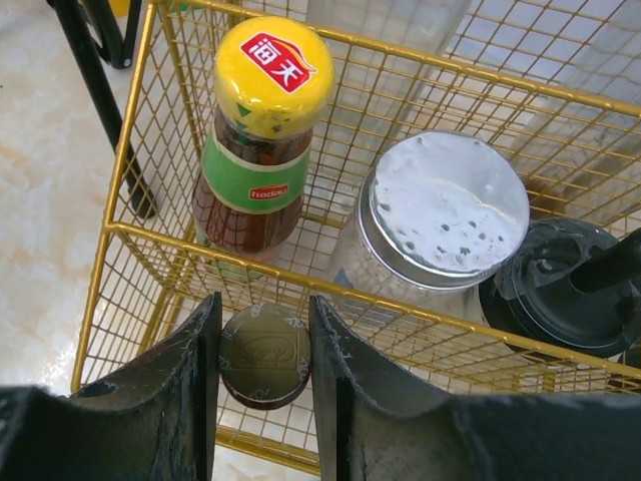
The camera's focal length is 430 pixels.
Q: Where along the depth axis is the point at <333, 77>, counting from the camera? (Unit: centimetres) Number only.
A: 11.9
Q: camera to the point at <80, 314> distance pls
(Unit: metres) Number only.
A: 0.300
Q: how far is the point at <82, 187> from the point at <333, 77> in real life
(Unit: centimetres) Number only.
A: 28.7
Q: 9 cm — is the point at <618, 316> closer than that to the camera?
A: no
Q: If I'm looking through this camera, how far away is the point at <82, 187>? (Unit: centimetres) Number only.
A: 33.1
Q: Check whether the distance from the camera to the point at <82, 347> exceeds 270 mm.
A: no
